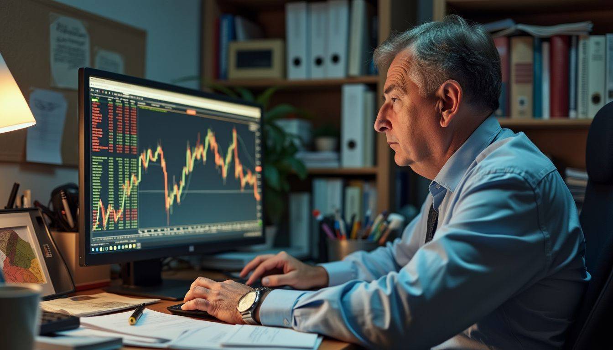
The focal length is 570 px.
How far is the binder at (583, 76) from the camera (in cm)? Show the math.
Opposite edges: (582, 35), (582, 118)
Physical size across the line of sight: about 26.0 cm
Apparent size = 118 - 35 = 83 px
Depth = focal length * physical size / apparent size = 570 * 26.0 / 83 = 178.6 cm
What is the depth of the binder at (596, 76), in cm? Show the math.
Opposite edges: (594, 35), (593, 116)
Physical size across the line of sight: about 25.5 cm
Apparent size = sqrt((594 - 593)^2 + (116 - 35)^2) = 81 px
Depth = focal length * physical size / apparent size = 570 * 25.5 / 81 = 179.4 cm
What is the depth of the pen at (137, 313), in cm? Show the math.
Opposite edges: (144, 303), (129, 325)
Physical size across the line of sight: about 4.6 cm
Apparent size = sqrt((144 - 129)^2 + (325 - 303)^2) = 27 px
Depth = focal length * physical size / apparent size = 570 * 4.6 / 27 = 97.1 cm
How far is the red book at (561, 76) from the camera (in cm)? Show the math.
Opposite edges: (560, 35), (559, 117)
Physical size across the line of sight: about 26.4 cm
Apparent size = sqrt((560 - 559)^2 + (117 - 35)^2) = 82 px
Depth = focal length * physical size / apparent size = 570 * 26.4 / 82 = 183.5 cm
